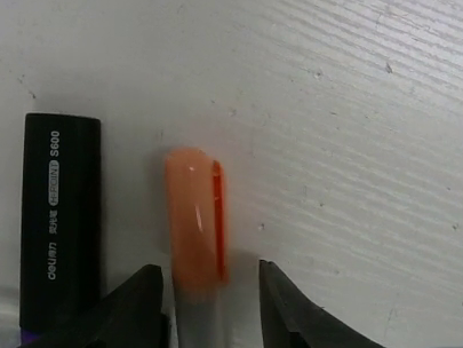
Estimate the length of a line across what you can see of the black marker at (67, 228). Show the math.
Real size ≈ 2.5 cm
Opposite edges: (22, 228), (101, 228)
Size in pixels = 101 - 22 = 79 px
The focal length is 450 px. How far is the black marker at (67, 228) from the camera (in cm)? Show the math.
Depth = focal length * real size / size in pixels = 450 * 2.5 / 79 = 14.2 cm
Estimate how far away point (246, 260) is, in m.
0.16
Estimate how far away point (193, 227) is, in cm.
14.3
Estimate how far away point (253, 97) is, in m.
0.14
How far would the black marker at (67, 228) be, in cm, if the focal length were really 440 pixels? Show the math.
Depth = focal length * real size / size in pixels = 440 * 2.5 / 79 = 13.9 cm
